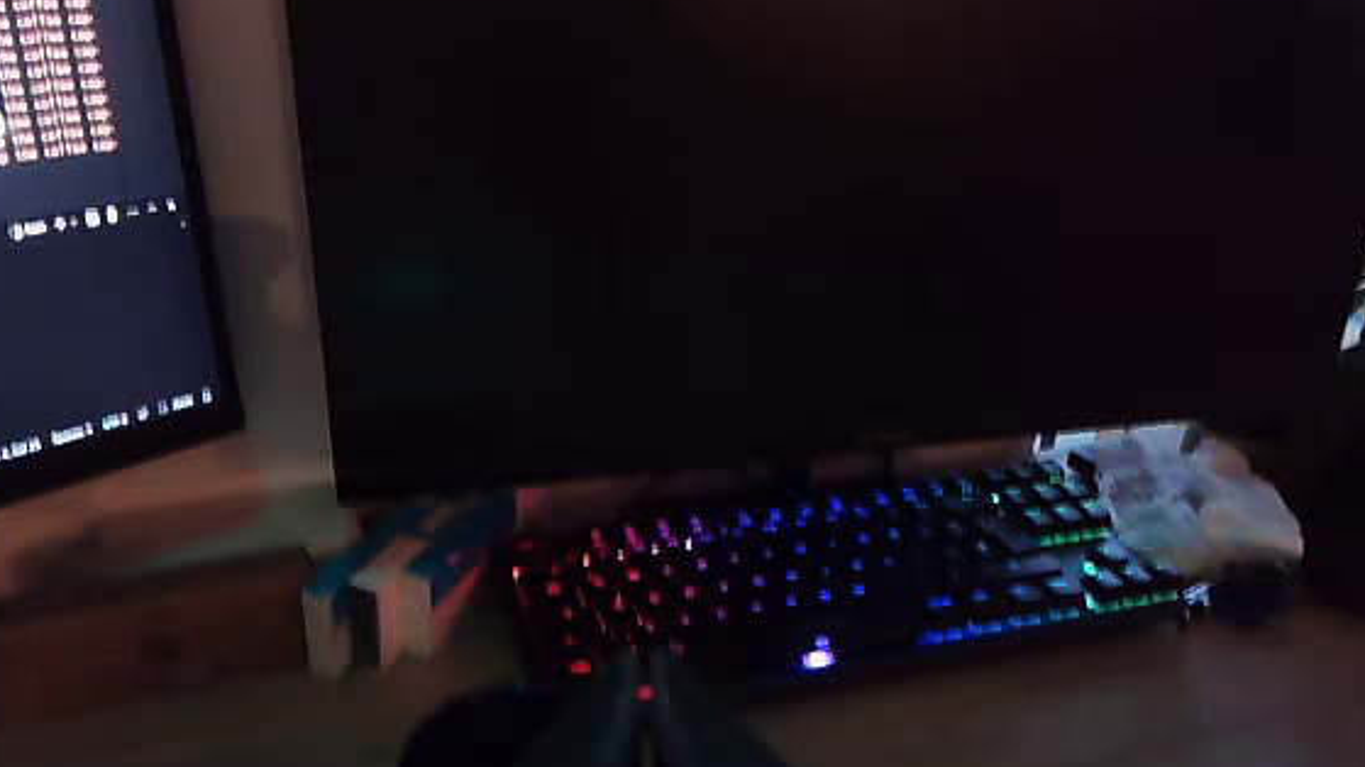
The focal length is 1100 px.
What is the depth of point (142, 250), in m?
0.474
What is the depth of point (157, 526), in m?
0.589
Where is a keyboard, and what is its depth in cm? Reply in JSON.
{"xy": [831, 582], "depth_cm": 56.5}
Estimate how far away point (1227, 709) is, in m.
0.547
